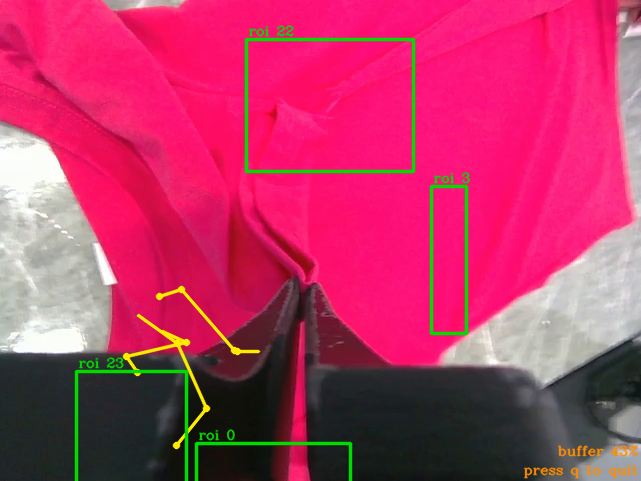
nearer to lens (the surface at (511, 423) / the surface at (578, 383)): The surface at (511, 423)
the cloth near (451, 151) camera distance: 342 mm
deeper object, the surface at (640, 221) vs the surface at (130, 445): The surface at (640, 221)
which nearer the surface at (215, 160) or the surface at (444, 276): The surface at (215, 160)
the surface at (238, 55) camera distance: 250 mm
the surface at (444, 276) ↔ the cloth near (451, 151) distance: 110 mm
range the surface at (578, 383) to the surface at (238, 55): 514 mm
